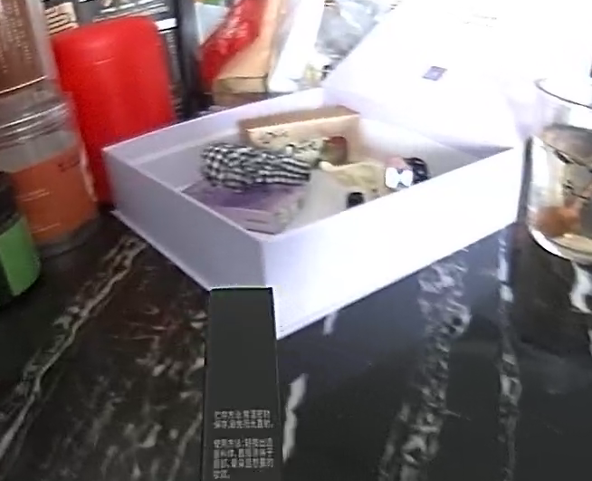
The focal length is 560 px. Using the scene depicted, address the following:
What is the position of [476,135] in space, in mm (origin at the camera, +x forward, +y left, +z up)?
(399, -134, 83)

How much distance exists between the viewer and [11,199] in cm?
33.1

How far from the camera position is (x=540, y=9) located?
1.457ft

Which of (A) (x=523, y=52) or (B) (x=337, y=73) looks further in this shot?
(B) (x=337, y=73)

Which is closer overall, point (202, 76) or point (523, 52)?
point (523, 52)

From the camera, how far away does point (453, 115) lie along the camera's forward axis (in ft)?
1.376

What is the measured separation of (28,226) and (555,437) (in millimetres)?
341

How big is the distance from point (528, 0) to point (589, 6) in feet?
0.199

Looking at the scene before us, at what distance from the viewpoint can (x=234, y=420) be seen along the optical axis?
12.0 cm

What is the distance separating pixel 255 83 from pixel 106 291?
29.3 centimetres

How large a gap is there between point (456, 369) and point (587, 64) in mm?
287

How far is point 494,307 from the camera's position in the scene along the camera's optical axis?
30.8 centimetres

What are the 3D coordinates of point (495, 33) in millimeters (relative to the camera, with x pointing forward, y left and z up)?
(452, -176, 191)

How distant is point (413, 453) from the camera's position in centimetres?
21.9

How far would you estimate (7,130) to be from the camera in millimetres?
347

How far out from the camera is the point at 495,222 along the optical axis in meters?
0.383

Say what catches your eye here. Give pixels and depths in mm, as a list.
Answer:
- slim black carton (243, 432): 118 mm
